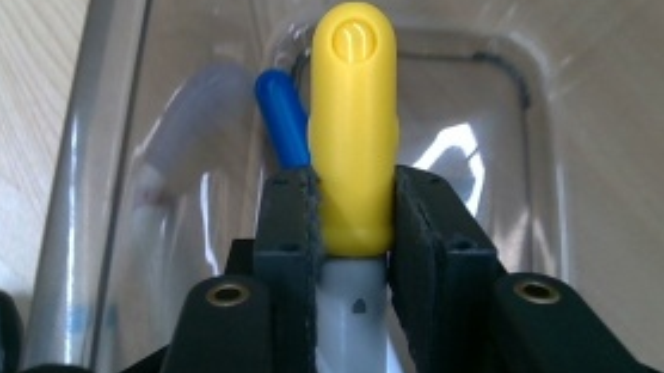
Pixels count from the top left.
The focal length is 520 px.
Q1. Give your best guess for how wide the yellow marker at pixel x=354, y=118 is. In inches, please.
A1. 0.7 in

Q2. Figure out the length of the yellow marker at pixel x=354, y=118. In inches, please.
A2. 1.9 in

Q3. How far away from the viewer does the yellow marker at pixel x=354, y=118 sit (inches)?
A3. 3.9 in

